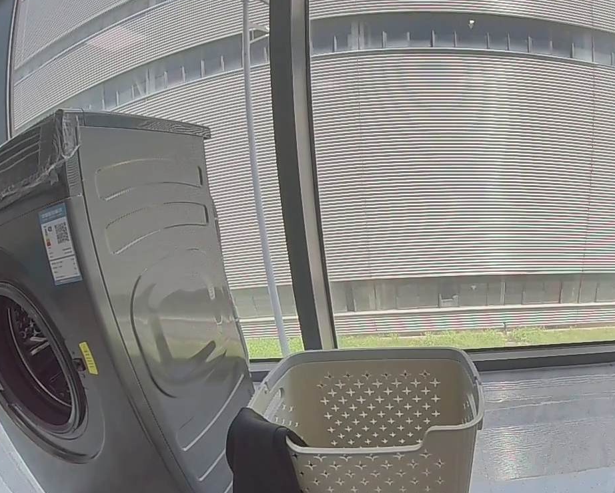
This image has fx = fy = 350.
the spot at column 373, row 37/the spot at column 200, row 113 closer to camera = spot at column 373, row 37
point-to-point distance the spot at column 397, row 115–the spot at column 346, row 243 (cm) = 45.0
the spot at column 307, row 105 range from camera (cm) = 113.7
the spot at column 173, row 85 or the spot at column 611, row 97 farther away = spot at column 173, row 85
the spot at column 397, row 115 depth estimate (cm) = 108.8
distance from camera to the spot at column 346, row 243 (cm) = 120.7
